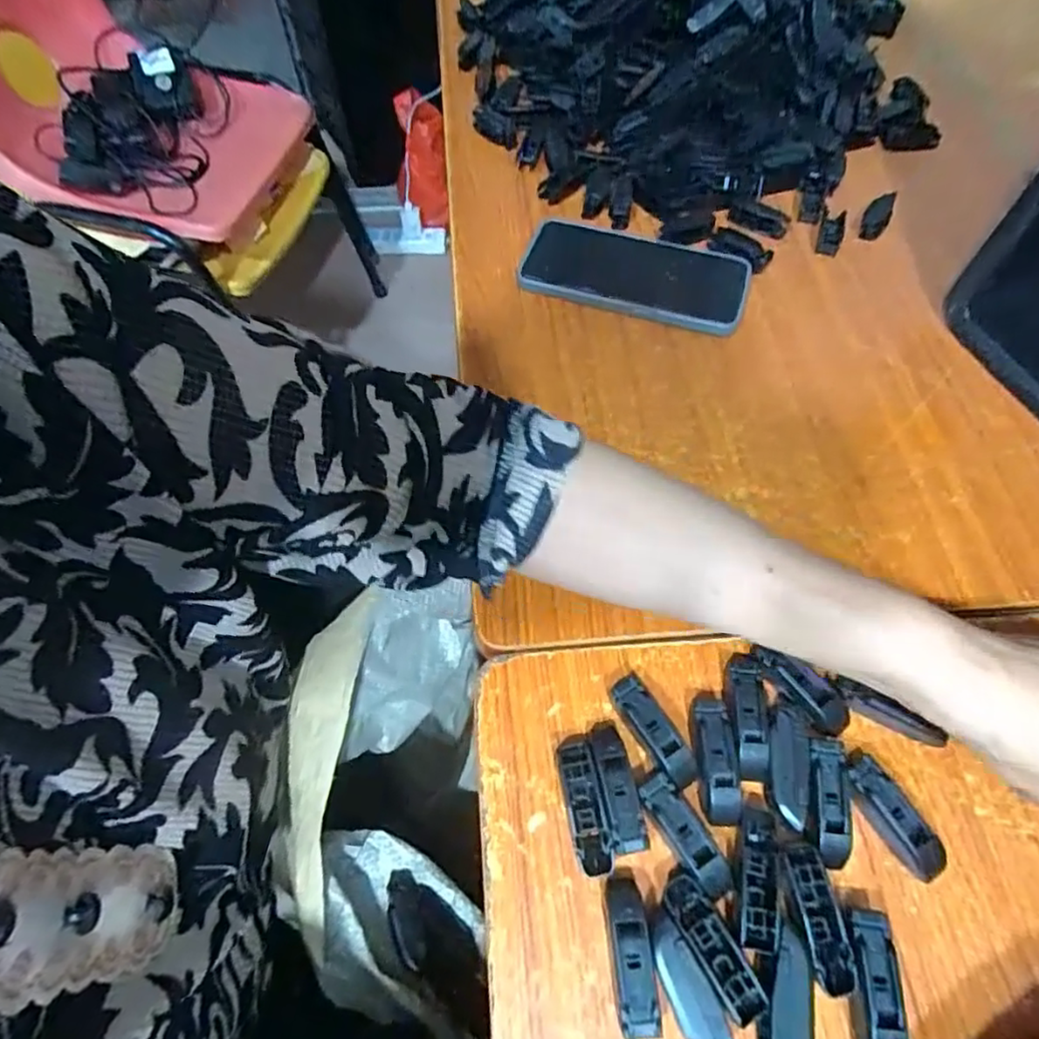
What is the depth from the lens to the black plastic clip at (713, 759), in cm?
30.6
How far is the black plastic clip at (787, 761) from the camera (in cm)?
30.1
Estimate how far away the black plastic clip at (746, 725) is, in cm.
31.6
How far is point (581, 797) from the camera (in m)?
0.290
